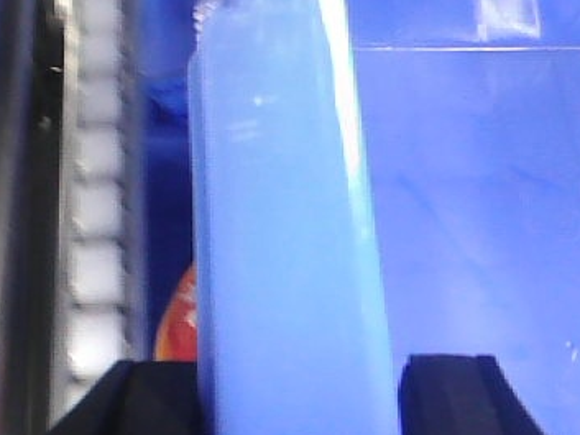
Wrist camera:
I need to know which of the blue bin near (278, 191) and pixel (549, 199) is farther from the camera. Pixel (549, 199).
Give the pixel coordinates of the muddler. I'd need a view that shows the muddler, and this one doesn't.
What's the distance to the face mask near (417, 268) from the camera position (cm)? I can't find the face mask in this picture.
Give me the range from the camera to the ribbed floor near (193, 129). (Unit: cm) This image doesn't seem to have a ribbed floor in it.
